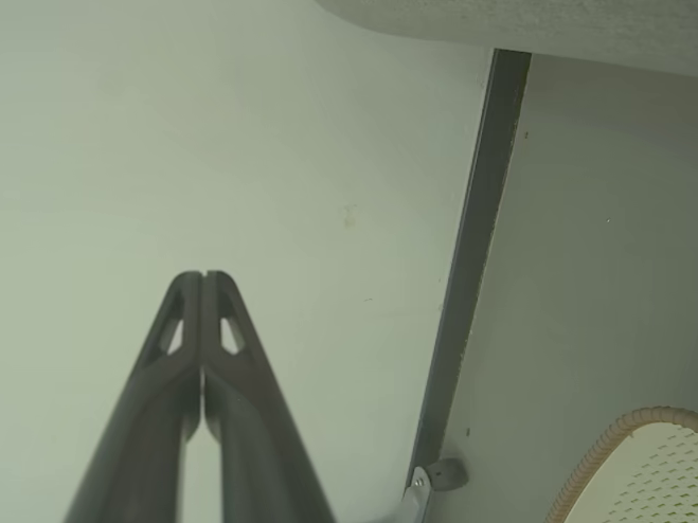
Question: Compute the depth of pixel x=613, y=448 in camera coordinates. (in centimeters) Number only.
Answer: 43.8

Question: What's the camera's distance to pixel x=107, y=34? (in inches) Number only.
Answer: 18.9

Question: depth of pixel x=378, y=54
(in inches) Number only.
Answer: 23.8

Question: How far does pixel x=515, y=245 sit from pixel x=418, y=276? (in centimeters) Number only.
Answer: 12.9

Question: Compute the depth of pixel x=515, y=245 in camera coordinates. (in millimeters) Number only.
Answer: 754

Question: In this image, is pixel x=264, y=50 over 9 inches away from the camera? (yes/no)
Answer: Yes.

